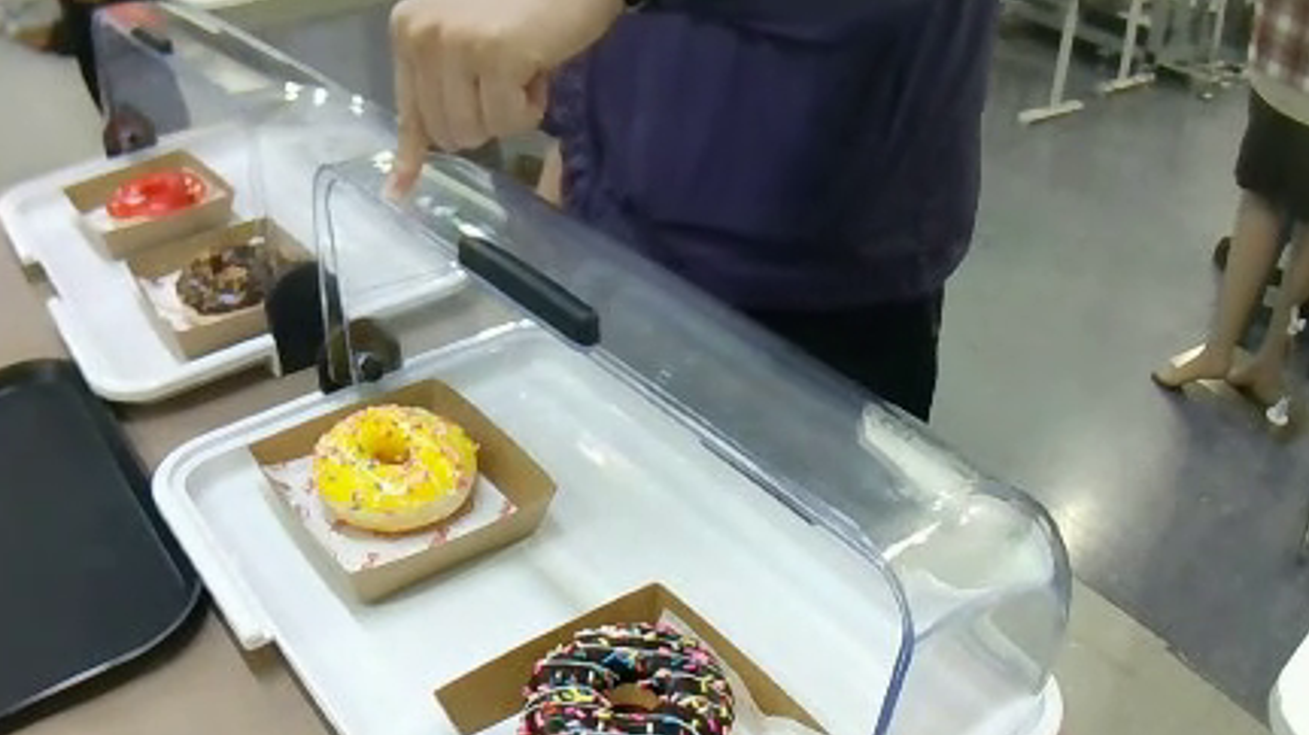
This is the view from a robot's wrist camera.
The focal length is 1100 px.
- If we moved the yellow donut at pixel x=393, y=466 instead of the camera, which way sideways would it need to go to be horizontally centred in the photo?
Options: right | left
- right
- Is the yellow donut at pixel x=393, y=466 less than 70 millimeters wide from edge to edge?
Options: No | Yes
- No
